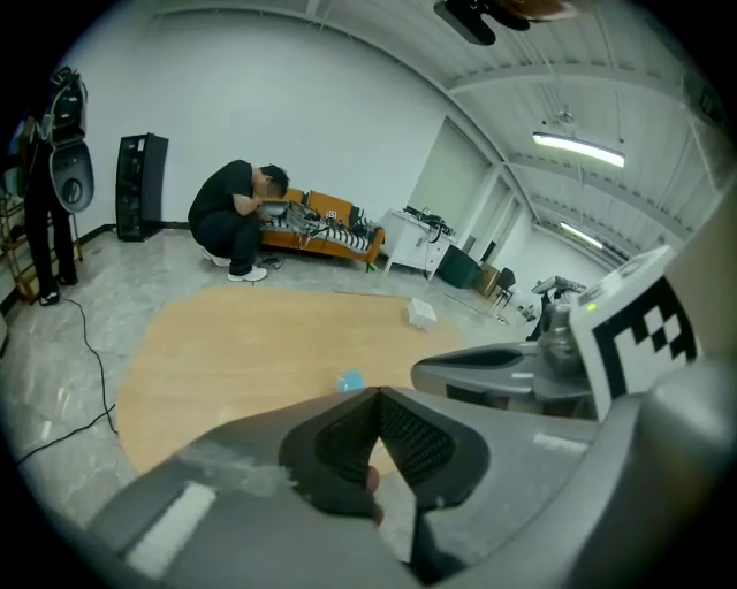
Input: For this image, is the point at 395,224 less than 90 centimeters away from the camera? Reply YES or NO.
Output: NO
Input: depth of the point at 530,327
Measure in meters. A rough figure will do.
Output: 3.09 meters
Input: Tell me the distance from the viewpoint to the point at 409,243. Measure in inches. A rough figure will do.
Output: 87 inches
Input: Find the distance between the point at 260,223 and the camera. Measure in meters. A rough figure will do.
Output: 1.21 meters
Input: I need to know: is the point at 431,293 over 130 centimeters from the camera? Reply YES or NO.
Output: YES
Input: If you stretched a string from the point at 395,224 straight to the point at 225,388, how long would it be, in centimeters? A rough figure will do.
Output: 233 centimeters
